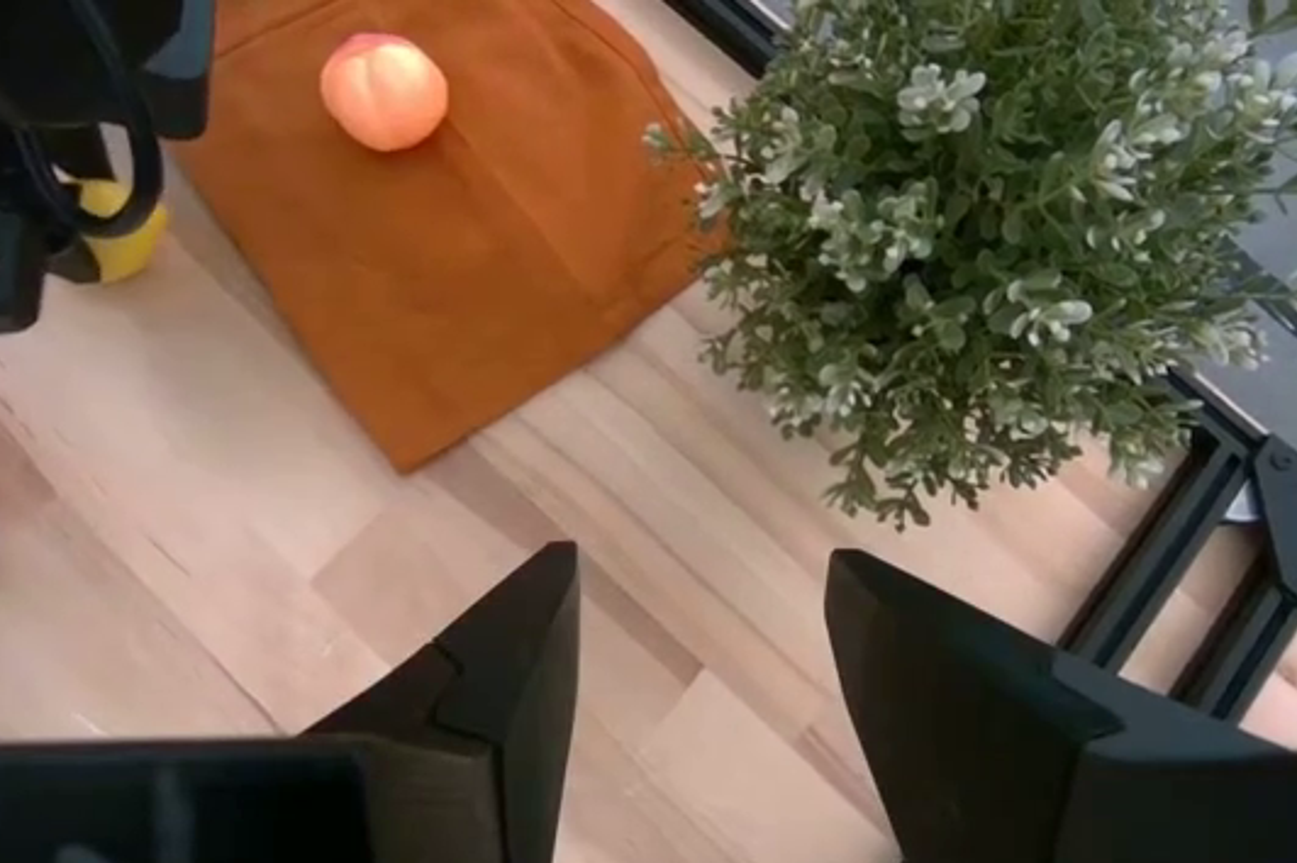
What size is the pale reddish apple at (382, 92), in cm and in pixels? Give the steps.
True size ~ 5.1 cm
Endpoints: (345, 131), (424, 51)
Size in pixels = sqrt((424 - 345)**2 + (131 - 51)**2) = 112 px
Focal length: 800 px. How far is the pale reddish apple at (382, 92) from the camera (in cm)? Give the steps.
Depth = focal length * true size / size in pixels = 800 * 5.1 / 112 = 36.4 cm
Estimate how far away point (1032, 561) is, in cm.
37.8
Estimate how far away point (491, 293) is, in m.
0.376
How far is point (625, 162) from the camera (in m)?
0.398
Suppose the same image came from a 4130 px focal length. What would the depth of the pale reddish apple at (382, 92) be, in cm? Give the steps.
Depth = focal length * true size / size in pixels = 4130 * 5.1 / 112 = 188.1 cm
